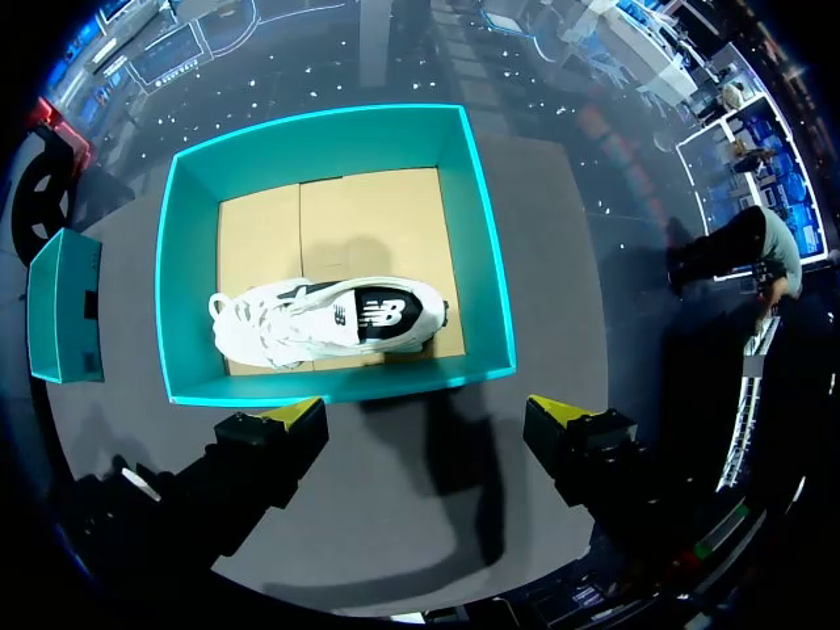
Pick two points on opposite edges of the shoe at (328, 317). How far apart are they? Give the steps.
Actual span ≈ 7.4 cm
Endpoints: (324, 283), (334, 356)
Apparent span = √((334 − 324)² + (356 − 283)²) = 74 px
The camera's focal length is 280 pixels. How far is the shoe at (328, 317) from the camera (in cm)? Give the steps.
Distance from the camera = focal length × actual span / apparent span = 280 × 7.4 / 74 = 28.0 cm
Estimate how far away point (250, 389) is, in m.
0.250
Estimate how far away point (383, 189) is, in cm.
38.1
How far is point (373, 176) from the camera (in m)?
0.379
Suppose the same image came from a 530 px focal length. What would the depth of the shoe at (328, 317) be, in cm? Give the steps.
Distance from the camera = focal length × actual span / apparent span = 530 × 7.4 / 74 = 53.0 cm
